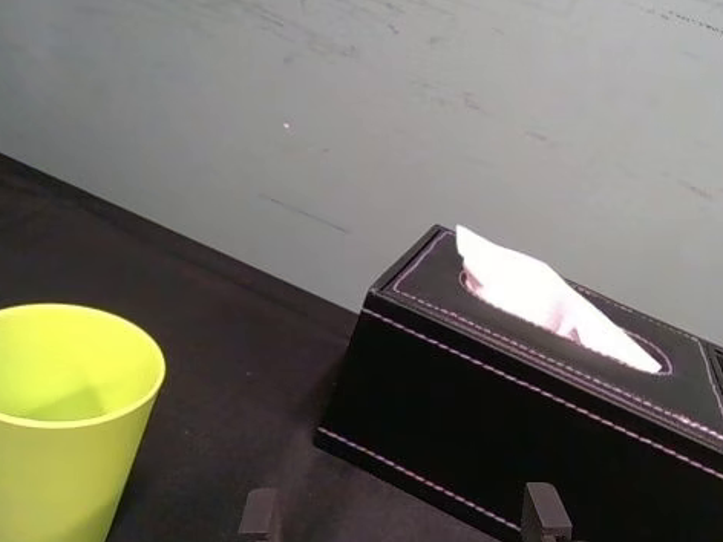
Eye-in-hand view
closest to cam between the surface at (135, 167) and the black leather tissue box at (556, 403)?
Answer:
Looks like the black leather tissue box at (556, 403).
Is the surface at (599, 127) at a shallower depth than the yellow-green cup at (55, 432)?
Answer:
No.
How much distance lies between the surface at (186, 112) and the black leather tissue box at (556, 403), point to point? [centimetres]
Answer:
Somewhere around 61.8 cm.
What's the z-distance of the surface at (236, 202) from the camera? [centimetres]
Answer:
The depth is 75.2 cm.
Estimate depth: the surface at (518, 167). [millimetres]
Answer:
Approximately 624 mm.
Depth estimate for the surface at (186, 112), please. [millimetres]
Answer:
It's about 739 mm away.
